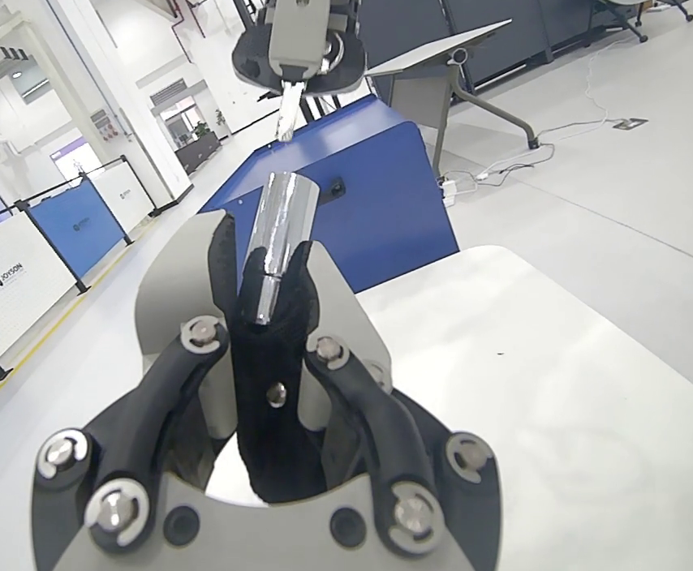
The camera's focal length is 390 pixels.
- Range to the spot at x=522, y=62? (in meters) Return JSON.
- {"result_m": 3.99}
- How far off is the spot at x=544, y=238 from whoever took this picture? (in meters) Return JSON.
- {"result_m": 1.70}
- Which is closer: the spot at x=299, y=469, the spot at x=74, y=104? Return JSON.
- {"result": "spot at x=299, y=469"}
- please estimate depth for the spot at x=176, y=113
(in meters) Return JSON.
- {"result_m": 6.59}
